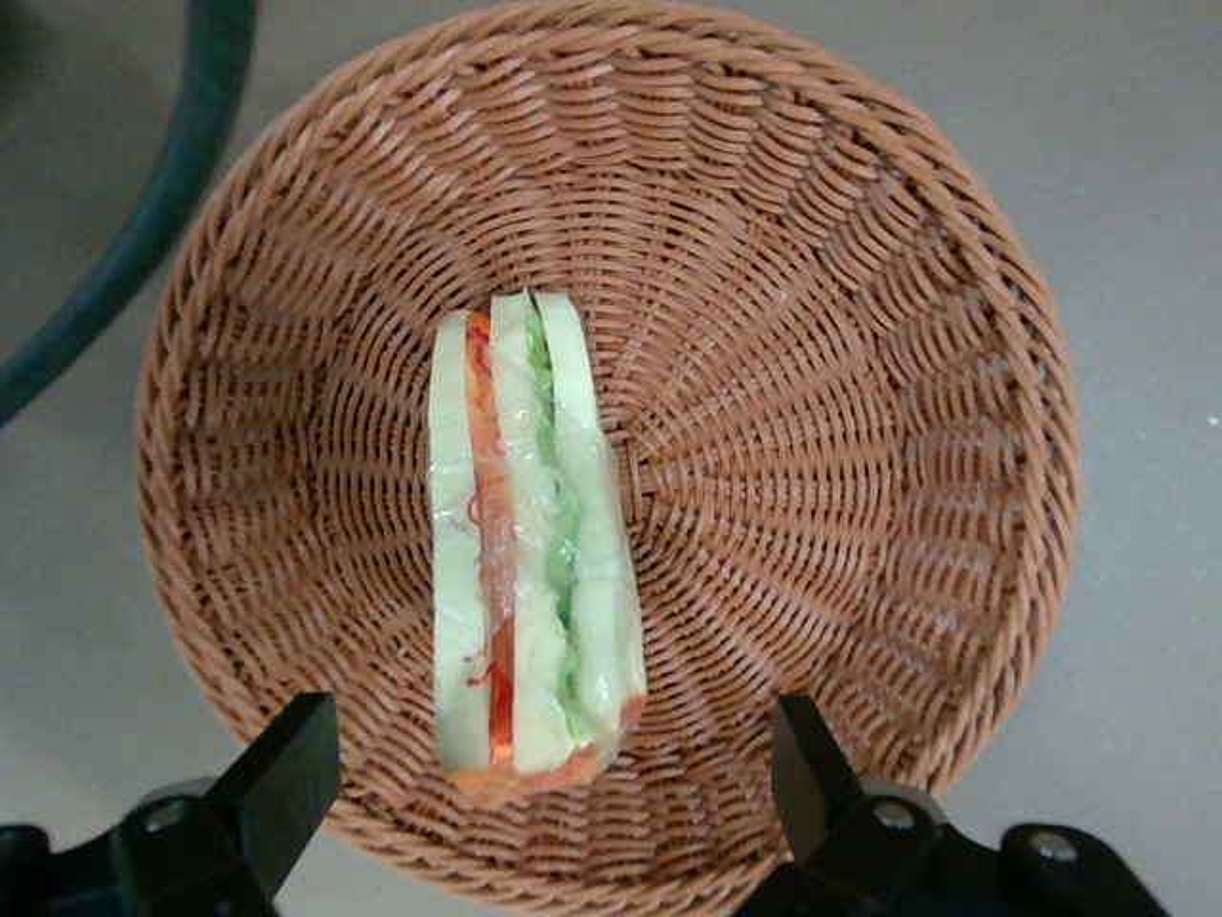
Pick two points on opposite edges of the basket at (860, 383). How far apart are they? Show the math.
Actual size ≈ 29.0 cm
Opposite edges: (138, 458), (1077, 458)
Apparent size = 1077 - 138 = 939 px
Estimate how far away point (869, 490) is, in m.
0.262
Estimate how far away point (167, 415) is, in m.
0.232
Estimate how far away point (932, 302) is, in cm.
22.8
